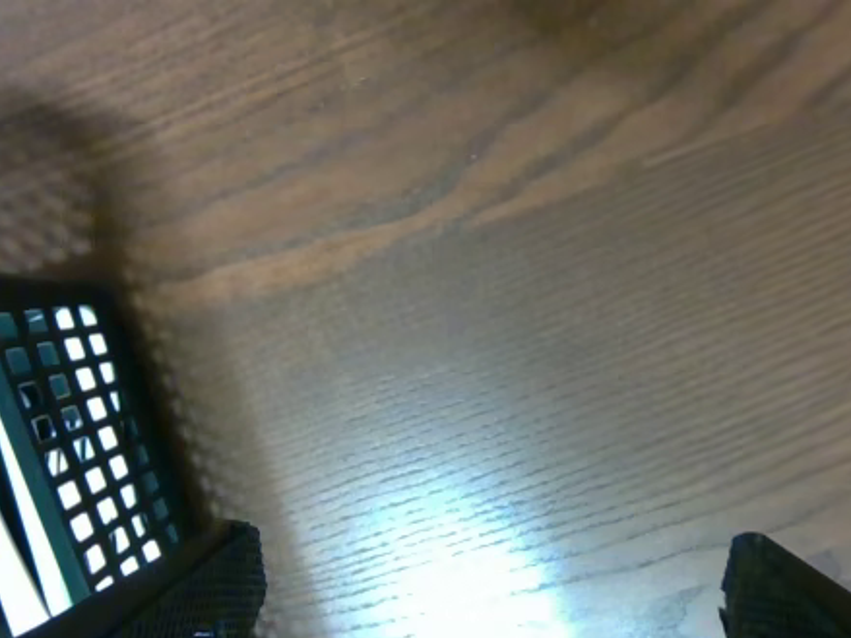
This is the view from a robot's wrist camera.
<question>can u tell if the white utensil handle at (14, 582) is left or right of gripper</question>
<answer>Left</answer>
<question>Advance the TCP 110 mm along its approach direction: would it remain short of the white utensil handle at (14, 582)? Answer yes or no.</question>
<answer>Yes</answer>
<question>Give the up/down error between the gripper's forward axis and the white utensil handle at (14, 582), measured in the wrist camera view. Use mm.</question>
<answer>144 mm down</answer>
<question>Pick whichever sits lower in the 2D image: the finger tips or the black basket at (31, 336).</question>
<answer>The finger tips</answer>
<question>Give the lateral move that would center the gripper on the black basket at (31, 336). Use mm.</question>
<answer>159 mm to the left</answer>
